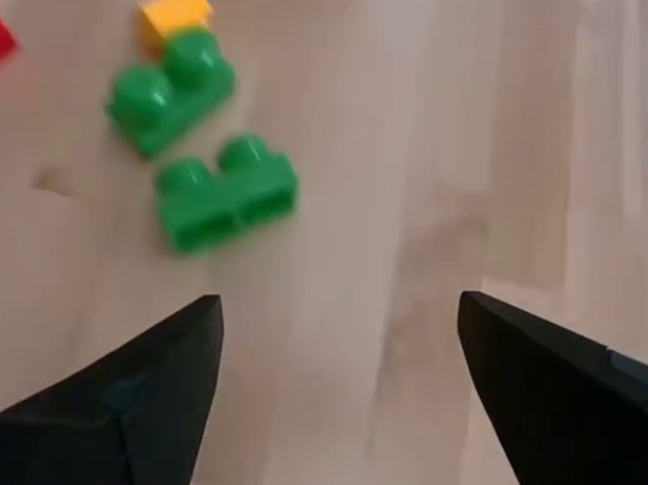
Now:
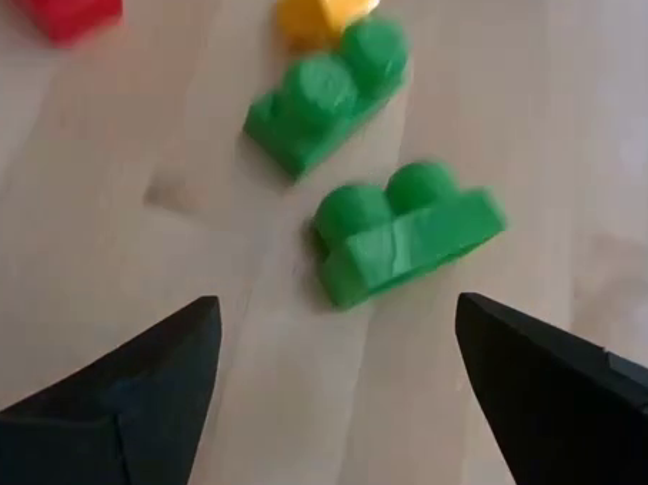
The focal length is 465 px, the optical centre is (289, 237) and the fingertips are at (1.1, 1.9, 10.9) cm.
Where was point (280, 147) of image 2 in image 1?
[131, 136]
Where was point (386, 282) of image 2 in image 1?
[210, 235]
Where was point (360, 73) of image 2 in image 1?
[181, 72]
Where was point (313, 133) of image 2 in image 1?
[147, 123]
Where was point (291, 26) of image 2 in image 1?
[146, 40]
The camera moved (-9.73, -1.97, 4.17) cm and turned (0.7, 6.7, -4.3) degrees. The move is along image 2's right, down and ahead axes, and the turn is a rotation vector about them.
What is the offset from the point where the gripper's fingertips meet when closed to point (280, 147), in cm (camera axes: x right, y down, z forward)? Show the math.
In image 1: (131, 136)
Lens distortion: small
Without the rotation = (131, 136) rotated by (-0.7, -6.7, 4.3) degrees = (77, 123)
Shift in x = 77 - 280 = -203 px
Pixels from centre = 77 - 289 = -212 px
Depth = (focal length · move right - pixels from centre · move ahead) / shift = (465 · (-9.73) - (-212) · 4.17) / (-203) = (-4524.45 - (-884.04)) / (-203) = -3640.41 / (-203) = 17.9 cm
Right of the camera = (x - centre x) · depth / focal length = (280 - 289) · 17.9 / 465 = -0.3 cm
Down from the camera = (y - centre y) · depth / focal length = (147 - 237) · 17.9 / 465 = -3.5 cm
From the fingertips = (right, down, depth) - fingertips = (-0.3, -3.5, 17.9) - (1.1, 1.9, 10.9) = (-1.4, -5.4, 7.0) cm
Between the fingers? no
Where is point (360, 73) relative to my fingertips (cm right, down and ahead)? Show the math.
In image 1: (181, 72)
Lens distortion: small
Without the rotation = (181, 72) rotated by (-0.7, -6.7, 4.3) degrees = (136, 63)
Shift in x = 136 - 360 = -224 px
Pixels from centre = 136 - 289 = -153 px
Depth = (focal length · move right - pixels from centre · move ahead) / shift = (465 · (-9.73) - (-153) · 4.17) / (-224) = (-4524.45 - (-638.01)) / (-224) = -3886.44 / (-224) = 17.4 cm
Right of the camera = (x - centre x) · depth / focal length = (360 - 289) · 17.4 / 465 = 2.7 cm
Down from the camera = (y - centre y) · depth / focal length = (73 - 237) · 17.4 / 465 = -6.1 cm
From the fingertips = (right, down, depth) - fingertips = (2.7, -6.1, 17.4) - (1.1, 1.9, 10.9) = (1.6, -8.0, 6.5) cm
Between the fingers? no
